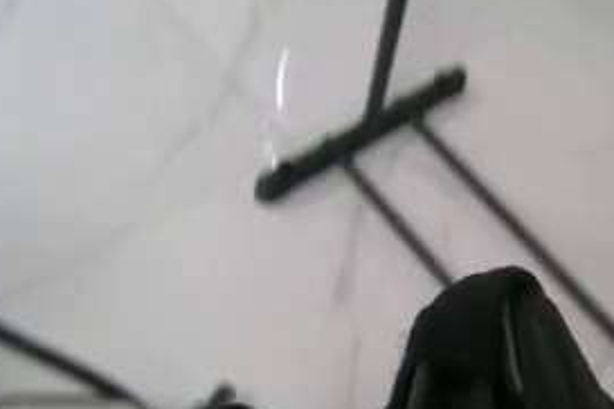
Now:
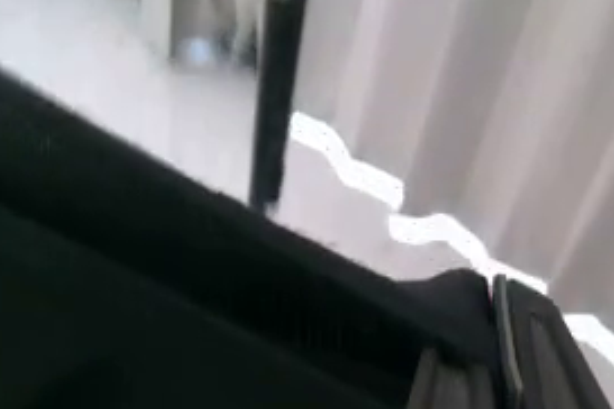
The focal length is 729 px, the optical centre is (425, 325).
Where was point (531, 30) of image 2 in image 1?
out of view
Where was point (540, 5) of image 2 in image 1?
out of view
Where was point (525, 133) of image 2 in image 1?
out of view
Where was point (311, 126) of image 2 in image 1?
out of view
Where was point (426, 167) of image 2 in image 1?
out of view
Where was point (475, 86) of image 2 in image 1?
out of view
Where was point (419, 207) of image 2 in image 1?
out of view
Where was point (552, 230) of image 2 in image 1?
out of view
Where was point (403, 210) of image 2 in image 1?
out of view
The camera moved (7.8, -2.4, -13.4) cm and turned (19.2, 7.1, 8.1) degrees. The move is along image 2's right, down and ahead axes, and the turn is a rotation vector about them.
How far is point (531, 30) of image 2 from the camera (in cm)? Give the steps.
Match in image 1: out of view, so can't triangulate
Depth by eye: about 139.5 cm
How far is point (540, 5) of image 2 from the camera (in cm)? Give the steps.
Match in image 1: out of view, so can't triangulate
Depth by eye: about 136.1 cm
